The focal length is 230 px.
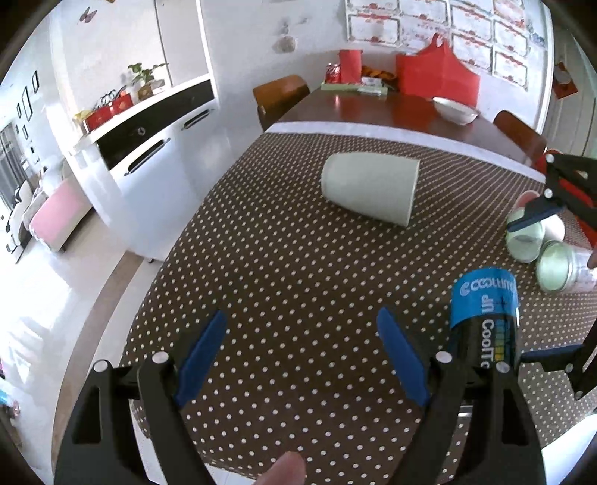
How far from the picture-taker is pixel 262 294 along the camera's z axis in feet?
0.717

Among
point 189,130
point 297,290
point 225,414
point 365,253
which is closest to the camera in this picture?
point 225,414

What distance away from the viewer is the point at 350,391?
0.152 meters

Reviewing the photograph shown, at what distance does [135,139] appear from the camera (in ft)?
2.393

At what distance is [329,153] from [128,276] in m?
1.474

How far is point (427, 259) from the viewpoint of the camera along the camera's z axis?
0.226m

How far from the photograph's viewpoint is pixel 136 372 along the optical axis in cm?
6.2

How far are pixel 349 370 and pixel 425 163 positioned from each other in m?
0.376

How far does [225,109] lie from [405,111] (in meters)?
1.186

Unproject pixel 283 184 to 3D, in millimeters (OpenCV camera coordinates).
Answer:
(-26, -99, 335)

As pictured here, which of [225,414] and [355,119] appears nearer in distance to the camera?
[225,414]

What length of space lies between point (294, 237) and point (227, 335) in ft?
0.429

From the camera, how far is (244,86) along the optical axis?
1125 mm

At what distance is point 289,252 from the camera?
25.0cm

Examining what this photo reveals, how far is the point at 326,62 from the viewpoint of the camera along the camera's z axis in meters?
0.934

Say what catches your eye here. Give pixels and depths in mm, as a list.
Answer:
- pale green plastic cup (369, 188): 230 mm

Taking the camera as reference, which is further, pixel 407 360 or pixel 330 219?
pixel 330 219

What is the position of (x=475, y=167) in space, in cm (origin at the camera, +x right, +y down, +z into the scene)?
(36.4, -17.1, 35.0)
